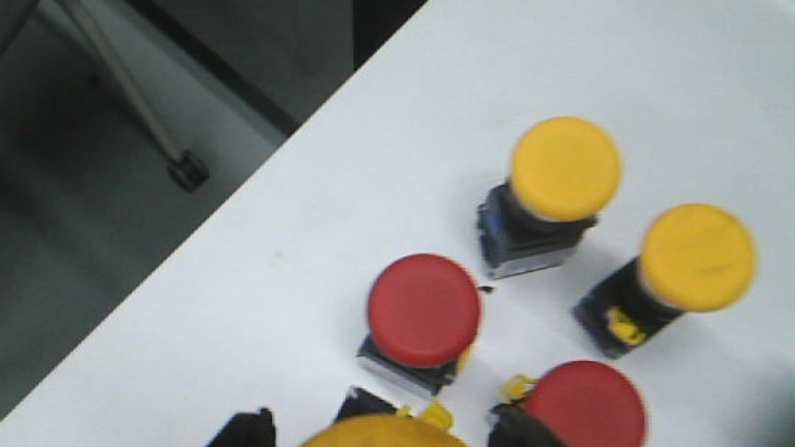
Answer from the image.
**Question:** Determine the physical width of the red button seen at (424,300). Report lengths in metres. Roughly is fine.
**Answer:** ~0.04 m

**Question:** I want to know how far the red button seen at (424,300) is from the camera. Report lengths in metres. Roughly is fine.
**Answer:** ~0.23 m

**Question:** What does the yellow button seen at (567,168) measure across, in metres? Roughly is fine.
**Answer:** ~0.04 m

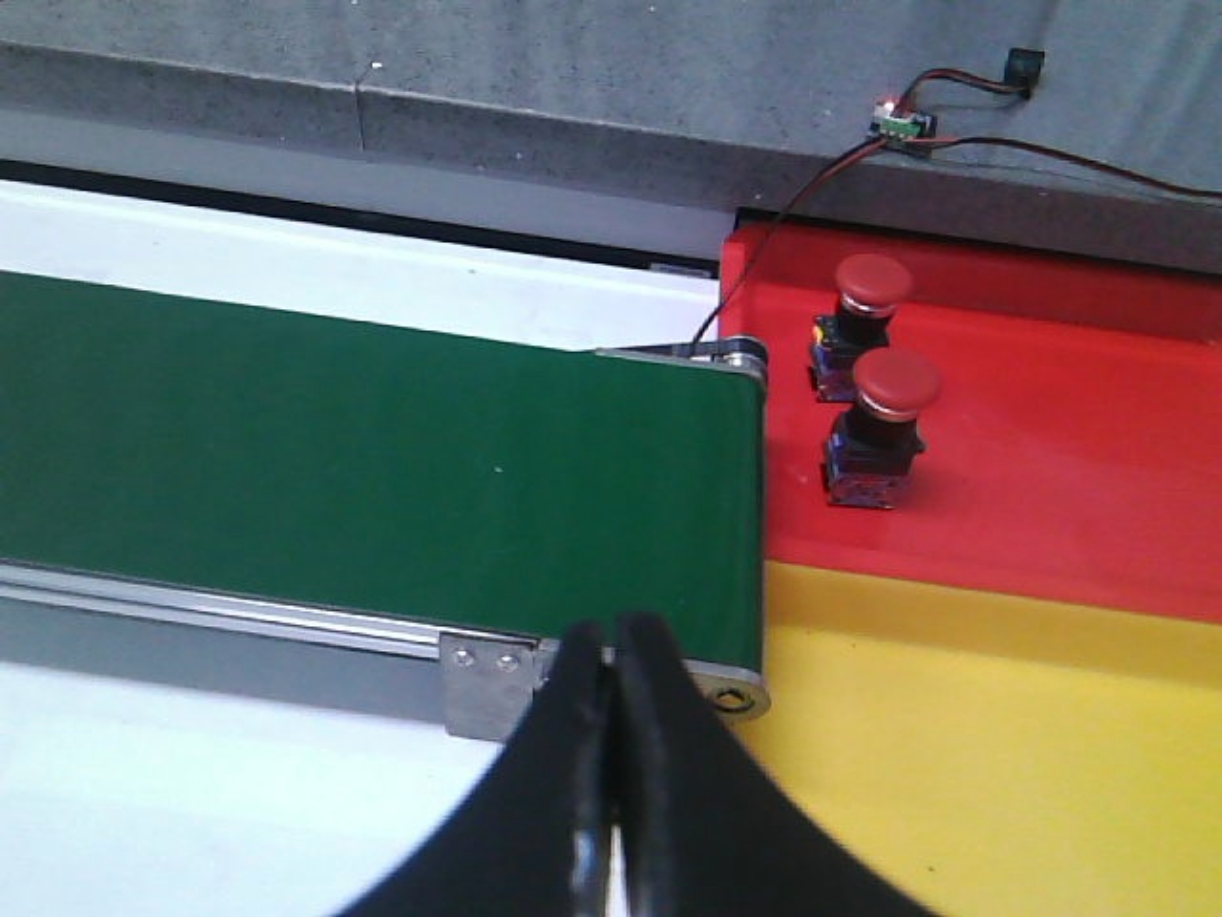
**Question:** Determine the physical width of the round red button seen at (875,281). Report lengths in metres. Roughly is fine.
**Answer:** ~0.04 m

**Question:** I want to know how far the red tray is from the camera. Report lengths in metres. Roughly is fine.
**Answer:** ~0.48 m

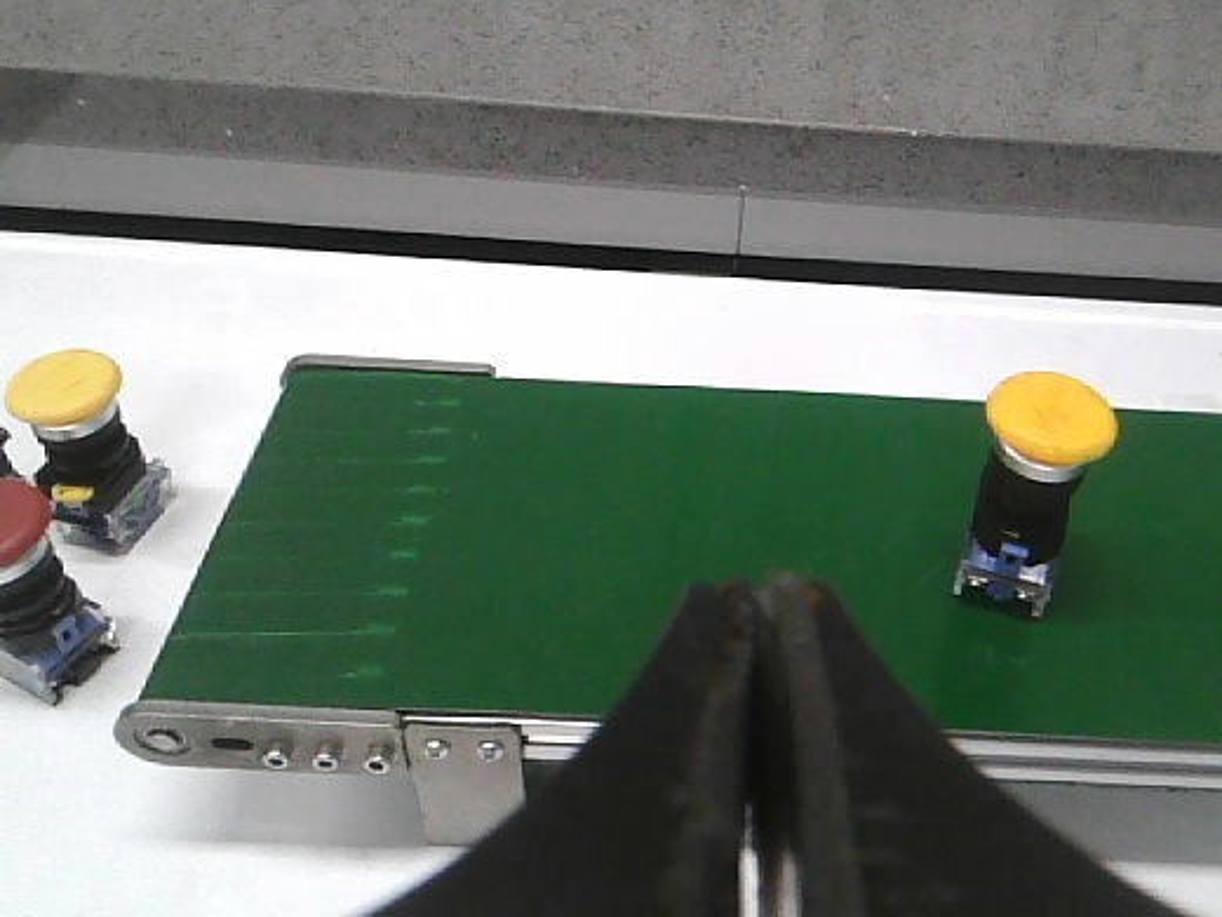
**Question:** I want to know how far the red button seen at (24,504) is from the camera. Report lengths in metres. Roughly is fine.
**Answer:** ~0.37 m

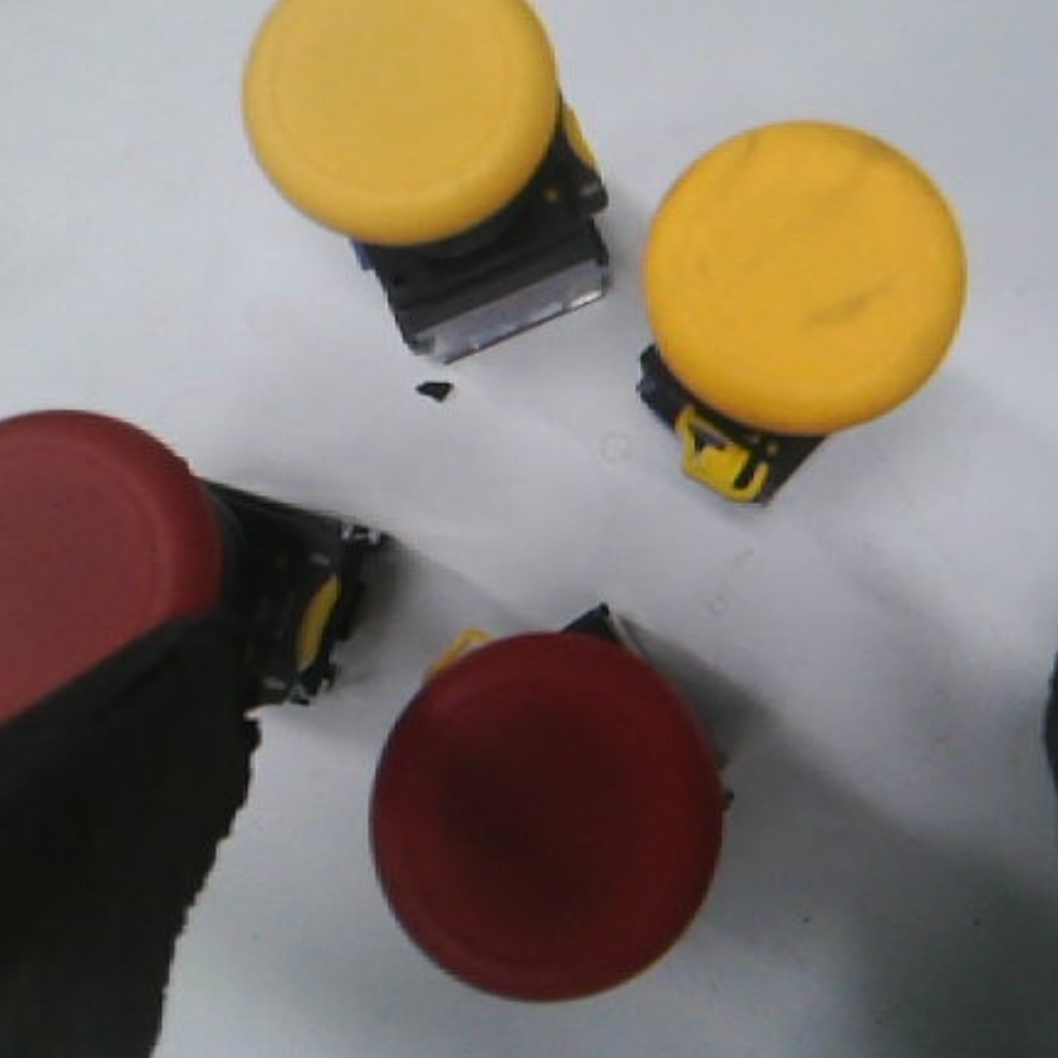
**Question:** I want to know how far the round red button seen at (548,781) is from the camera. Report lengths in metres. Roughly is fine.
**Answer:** ~0.13 m

